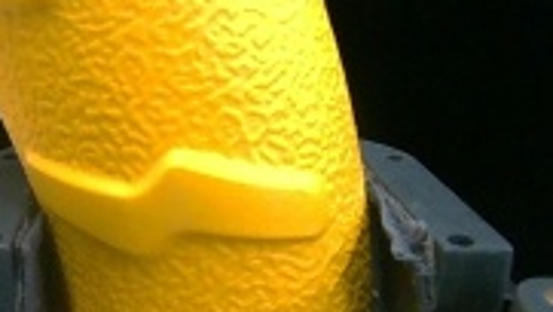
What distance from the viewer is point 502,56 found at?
1.233 meters

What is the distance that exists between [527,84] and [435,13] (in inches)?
8.32

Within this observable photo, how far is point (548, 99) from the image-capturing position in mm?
1271

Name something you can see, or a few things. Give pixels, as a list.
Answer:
- yellow ring [197, 142]

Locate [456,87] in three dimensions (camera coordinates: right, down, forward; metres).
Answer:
(0.310, -0.119, 1.263)

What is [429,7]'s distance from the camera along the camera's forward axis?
1.191 metres

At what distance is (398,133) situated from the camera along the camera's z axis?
1.308 metres

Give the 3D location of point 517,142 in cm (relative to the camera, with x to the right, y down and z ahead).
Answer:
(43.0, -2.2, 131.1)

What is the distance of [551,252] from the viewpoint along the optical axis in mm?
1423

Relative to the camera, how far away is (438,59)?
1238 mm

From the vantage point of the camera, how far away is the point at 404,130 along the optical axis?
130.3 cm

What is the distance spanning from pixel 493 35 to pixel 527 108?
0.516 feet

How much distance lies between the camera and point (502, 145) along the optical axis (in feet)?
4.318
